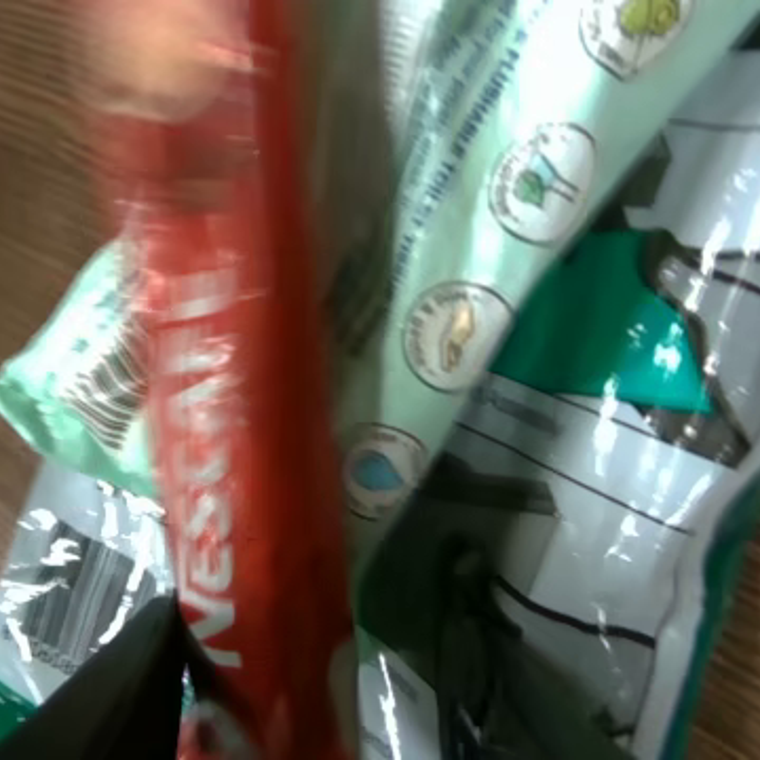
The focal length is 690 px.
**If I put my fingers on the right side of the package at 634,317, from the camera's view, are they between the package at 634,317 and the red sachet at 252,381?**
No

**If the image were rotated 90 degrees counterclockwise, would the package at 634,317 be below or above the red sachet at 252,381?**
Above

